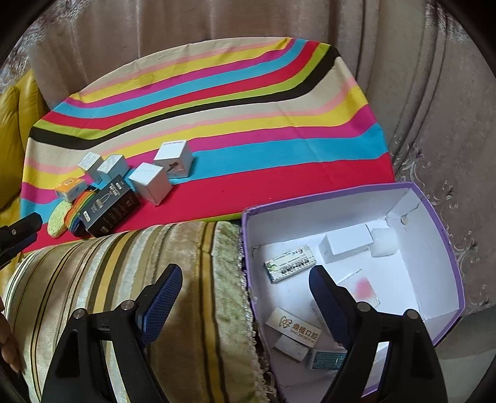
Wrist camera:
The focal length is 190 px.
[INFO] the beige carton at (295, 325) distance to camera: 224 millimeters
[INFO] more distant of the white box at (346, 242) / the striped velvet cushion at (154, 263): the white box
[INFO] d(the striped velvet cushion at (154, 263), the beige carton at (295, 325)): 200 millimeters
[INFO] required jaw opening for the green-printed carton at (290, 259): 35 millimeters
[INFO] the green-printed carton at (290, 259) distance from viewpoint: 268 millimeters
